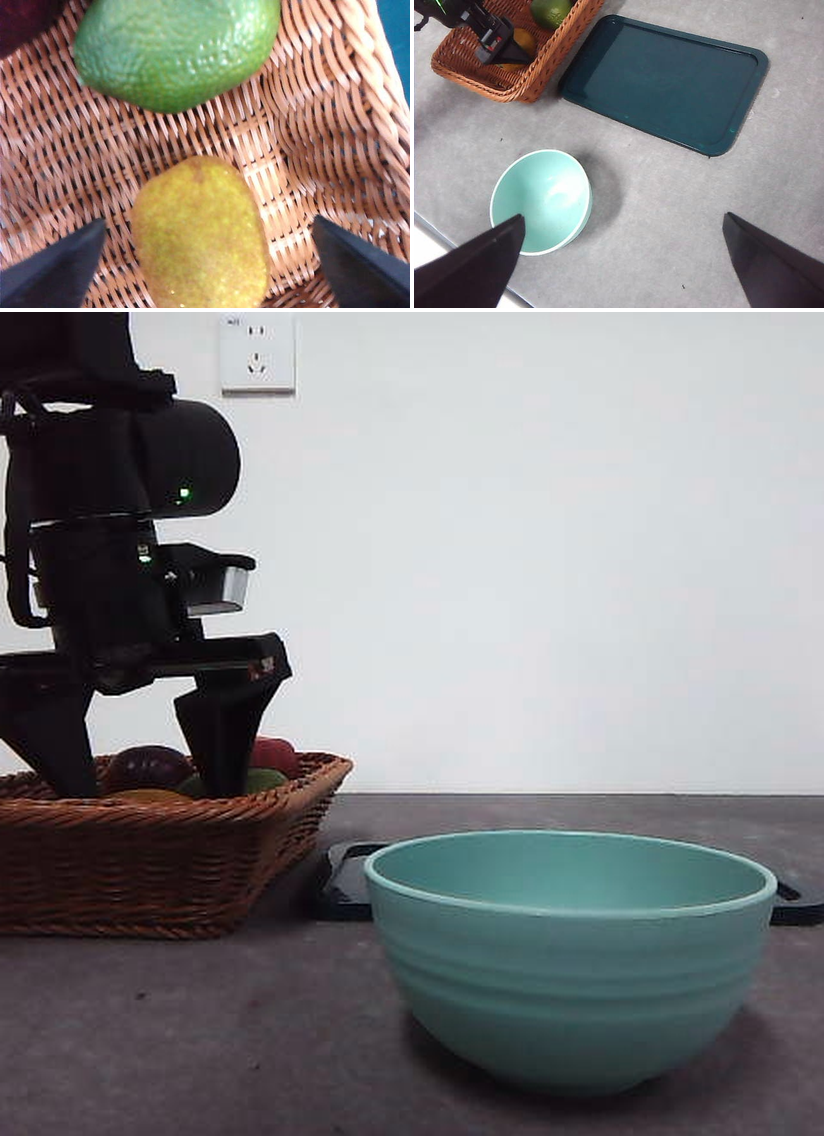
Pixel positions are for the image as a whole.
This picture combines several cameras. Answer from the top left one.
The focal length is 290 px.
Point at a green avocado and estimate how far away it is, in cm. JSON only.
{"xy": [176, 48], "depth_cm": 10.2}
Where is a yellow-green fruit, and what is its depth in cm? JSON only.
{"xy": [202, 234], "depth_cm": 11.3}
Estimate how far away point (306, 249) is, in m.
0.163
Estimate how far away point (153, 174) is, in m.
0.157
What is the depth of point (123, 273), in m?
0.163
